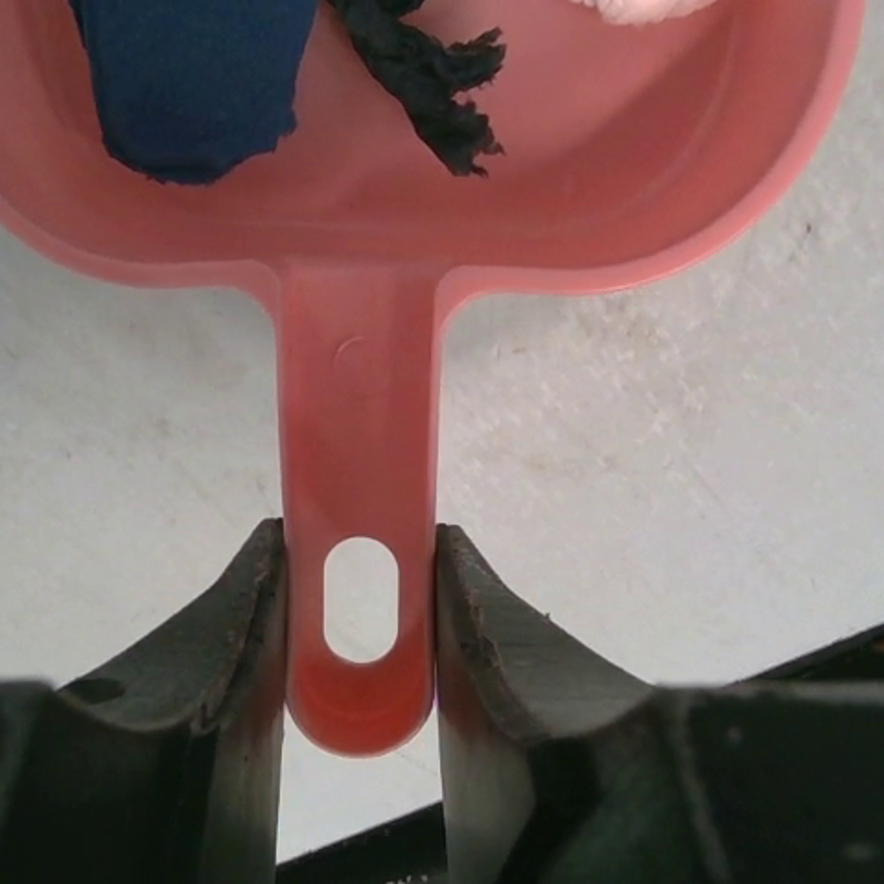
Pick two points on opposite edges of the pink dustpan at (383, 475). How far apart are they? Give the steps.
Real span ≈ 11.5 cm
Opposite edges: (383, 89), (383, 752)
Apparent span = 752 − 89 = 663 px
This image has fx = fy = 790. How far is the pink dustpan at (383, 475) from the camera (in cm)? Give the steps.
Depth = focal length × real span / apparent span = 790 × 11.5 / 663 = 13.7 cm
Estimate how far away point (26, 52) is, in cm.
13.2
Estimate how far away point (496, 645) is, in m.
0.087
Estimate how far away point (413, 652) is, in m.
0.134
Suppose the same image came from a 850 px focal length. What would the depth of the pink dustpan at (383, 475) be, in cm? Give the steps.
Depth = focal length × real span / apparent span = 850 × 11.5 / 663 = 14.7 cm
